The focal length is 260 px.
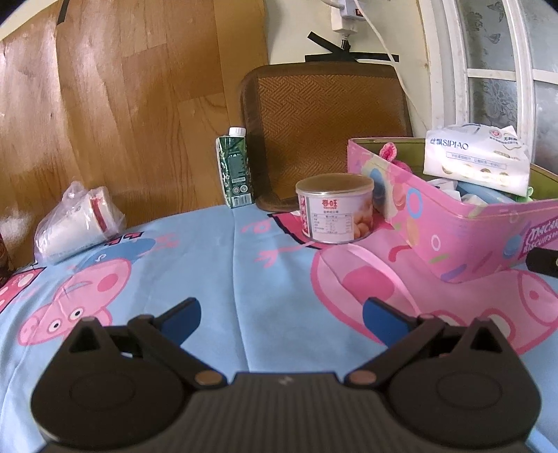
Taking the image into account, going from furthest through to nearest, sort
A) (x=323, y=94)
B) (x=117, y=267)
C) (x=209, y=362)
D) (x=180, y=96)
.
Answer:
(x=323, y=94) > (x=180, y=96) > (x=117, y=267) > (x=209, y=362)

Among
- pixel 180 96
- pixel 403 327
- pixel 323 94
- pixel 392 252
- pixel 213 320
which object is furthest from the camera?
pixel 323 94

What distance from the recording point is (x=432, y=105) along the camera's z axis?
1.570ft

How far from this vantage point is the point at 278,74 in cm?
37.3

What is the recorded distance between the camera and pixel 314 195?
9.06 inches

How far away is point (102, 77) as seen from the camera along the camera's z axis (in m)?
0.293

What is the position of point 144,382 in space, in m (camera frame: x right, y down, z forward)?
(-0.035, 0.035, 0.050)

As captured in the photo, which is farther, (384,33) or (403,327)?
(384,33)

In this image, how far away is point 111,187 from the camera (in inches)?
15.27

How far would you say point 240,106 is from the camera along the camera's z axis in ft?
1.274

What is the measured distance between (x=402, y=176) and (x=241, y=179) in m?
0.247

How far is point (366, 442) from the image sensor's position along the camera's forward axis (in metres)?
0.035

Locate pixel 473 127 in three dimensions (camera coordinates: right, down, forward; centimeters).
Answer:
(24.0, -14.4, 24.4)

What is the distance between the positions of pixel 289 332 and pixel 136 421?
125 millimetres

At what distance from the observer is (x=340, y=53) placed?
388 millimetres

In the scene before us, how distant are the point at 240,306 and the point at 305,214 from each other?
0.110 m

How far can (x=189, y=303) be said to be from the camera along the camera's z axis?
0.120 meters

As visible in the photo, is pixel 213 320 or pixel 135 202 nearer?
pixel 213 320

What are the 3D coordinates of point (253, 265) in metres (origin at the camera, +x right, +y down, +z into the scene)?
(-0.029, 0.022, 0.230)

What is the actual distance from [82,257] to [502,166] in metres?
0.557

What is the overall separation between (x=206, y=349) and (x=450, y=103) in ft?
2.134

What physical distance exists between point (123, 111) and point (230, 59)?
20.0 cm
